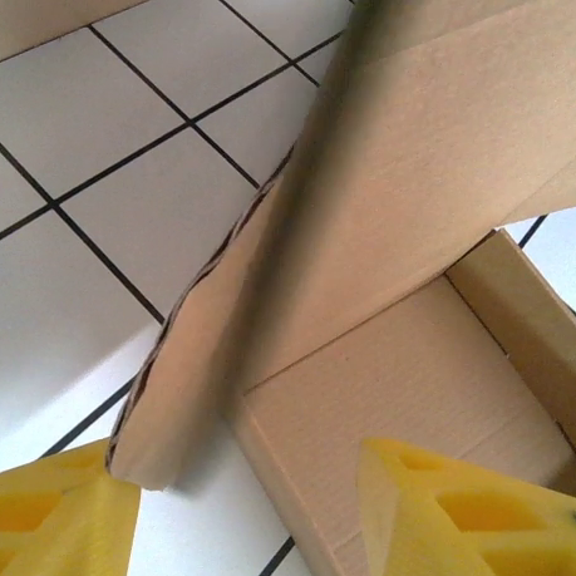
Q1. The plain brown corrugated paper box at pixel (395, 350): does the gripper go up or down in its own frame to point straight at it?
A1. down

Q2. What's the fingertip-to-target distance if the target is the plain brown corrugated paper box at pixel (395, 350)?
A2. 19.3 centimeters

